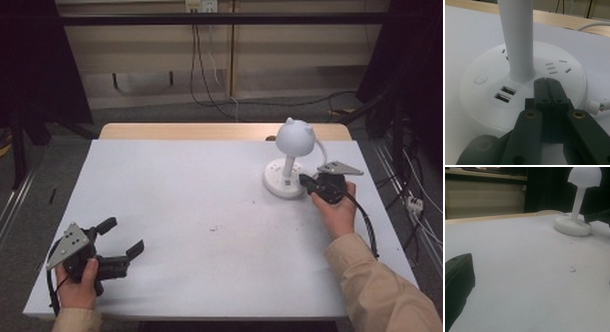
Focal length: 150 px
Prompt: What's the z-distance of the small round button seen at <480, 80> from the camera? Give it in m. Tell me briefly.
Response: 0.133m from the camera.

Prompt: What's the z-distance of the USB ports seen at <508, 91> from the camera? Give it in m. Tell me briefly.
Response: 0.123m from the camera.

Prompt: What's the z-distance of the spot at pixel <580, 53> from the camera? Give it in m. Tell me briefly.
Response: 0.203m from the camera.

Prompt: What's the z-distance of the spot at pixel <452, 60> from the camera? Give it in m. Tell me briefly.
Response: 0.204m from the camera.

